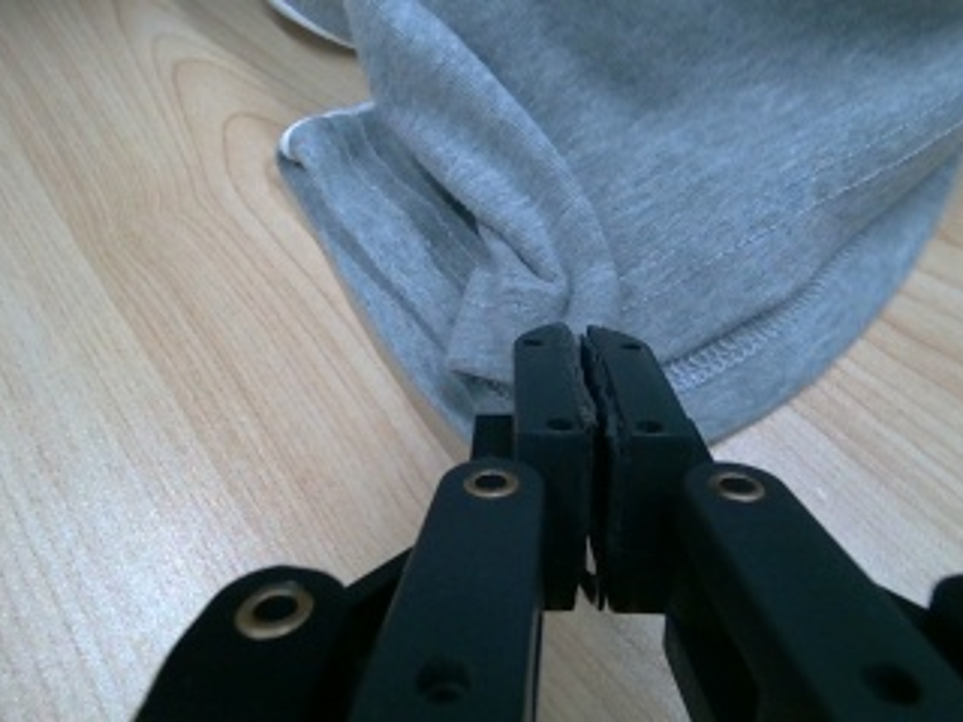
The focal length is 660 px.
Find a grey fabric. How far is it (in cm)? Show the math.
Position in the image: (654, 169)
Edge pixels: (311, 219), (937, 219)
Size in the image = 937 - 311 = 626 px
Actual size ≈ 14.4 cm
Depth = focal length × actual size / size in the image = 660 × 14.4 / 626 = 15.2 cm
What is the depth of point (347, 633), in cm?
5.4
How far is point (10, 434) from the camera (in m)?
0.120
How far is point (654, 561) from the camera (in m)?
0.077
